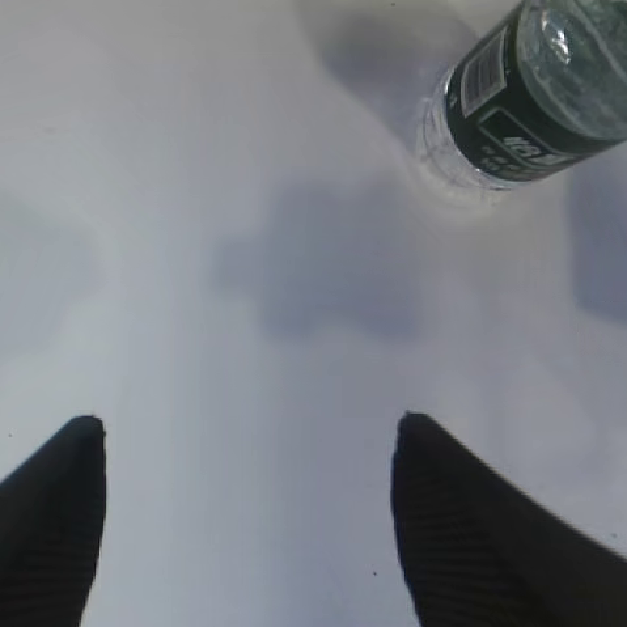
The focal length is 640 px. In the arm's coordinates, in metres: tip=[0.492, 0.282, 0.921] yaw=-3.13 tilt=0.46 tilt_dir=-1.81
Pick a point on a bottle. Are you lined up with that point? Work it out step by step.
Bottle: at (556, 87)
Spot straight below the gripper: (202, 395)
Offset right in the image ≈ 0.100 m
Offset up in the image ≈ 0.101 m
Image right, in the arm's axes = (cos(yaw), sin(yaw)) = (cos(-3.13), sin(-3.13)) = (-1.000, -0.012)
Image up, in the arm's axes = (-sin(yaw), cos(yaw)) = (0.012, -1.000)
Move = offset right · image right + offset up · image up = 0.100 · (-1.000, -0.012) + 0.101 · (0.012, -1.000) = (-0.099, -0.102) m
Target = tip + move = (0.492, 0.282) + (-0.099, -0.102) = (0.393, 0.180) m
Distance to move = √((-0.099)² + (-0.102)²) = 0.142 m
Lined up (within 0.02 m)? 0.142 ≥ 0.02, so no
